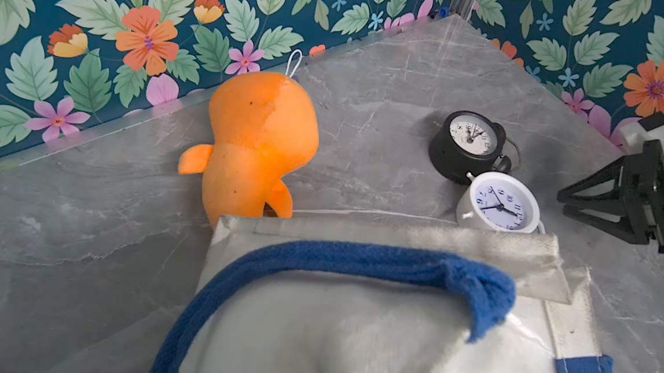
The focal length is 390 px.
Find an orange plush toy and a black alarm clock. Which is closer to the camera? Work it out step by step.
Orange plush toy: pixel (260, 107), depth ≈ 40.2 cm
Black alarm clock: pixel (469, 141), depth ≈ 49.1 cm
Comparison: 40.2 < 49.1
Closer: orange plush toy
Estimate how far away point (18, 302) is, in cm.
35.3
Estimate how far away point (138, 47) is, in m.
0.453
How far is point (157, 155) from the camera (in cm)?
46.8
